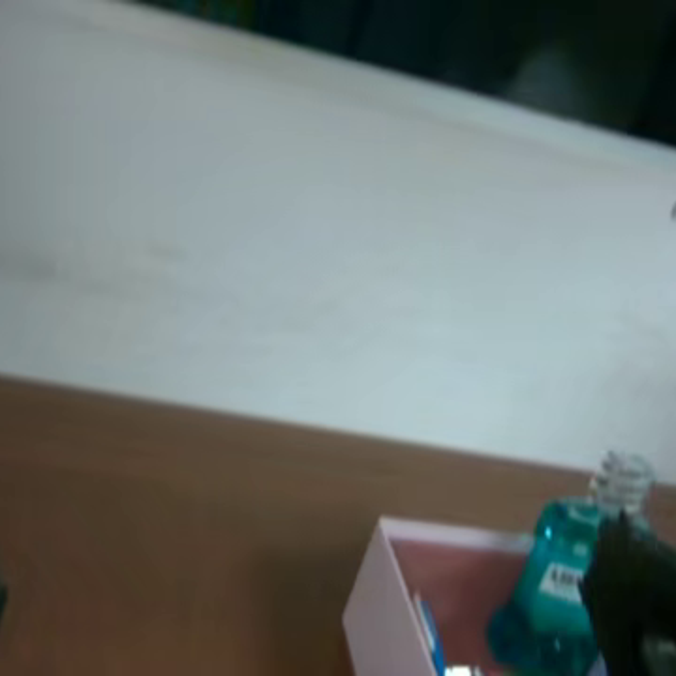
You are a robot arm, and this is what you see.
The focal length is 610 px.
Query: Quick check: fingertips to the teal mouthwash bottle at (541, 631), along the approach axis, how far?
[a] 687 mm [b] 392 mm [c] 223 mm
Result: [c]
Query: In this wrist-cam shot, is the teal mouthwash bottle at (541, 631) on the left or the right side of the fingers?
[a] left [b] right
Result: [b]
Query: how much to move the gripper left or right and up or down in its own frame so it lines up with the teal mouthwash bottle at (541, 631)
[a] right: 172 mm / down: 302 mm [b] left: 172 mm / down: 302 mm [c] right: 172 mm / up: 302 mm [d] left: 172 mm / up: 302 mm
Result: [a]
